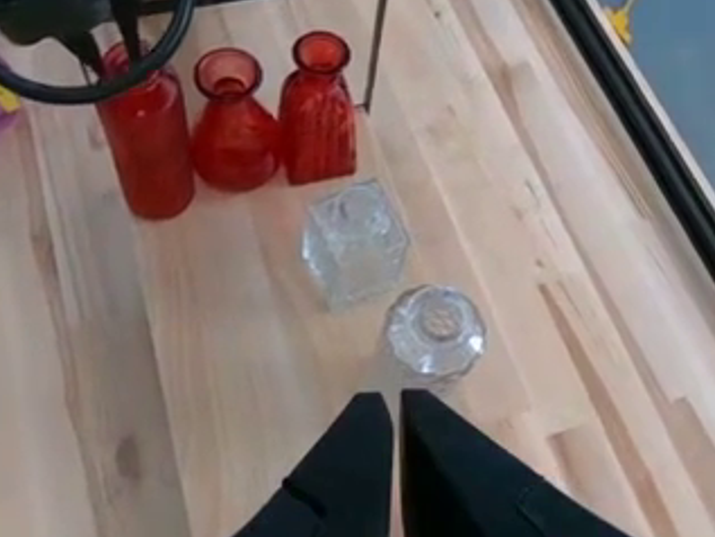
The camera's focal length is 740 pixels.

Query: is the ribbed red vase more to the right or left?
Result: Left.
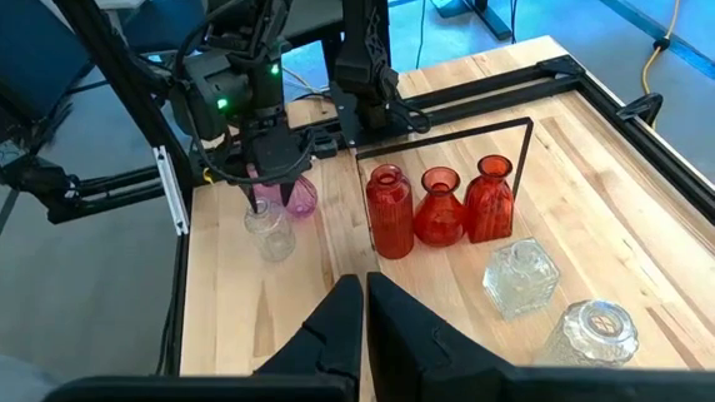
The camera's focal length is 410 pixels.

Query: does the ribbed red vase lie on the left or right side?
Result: Right.
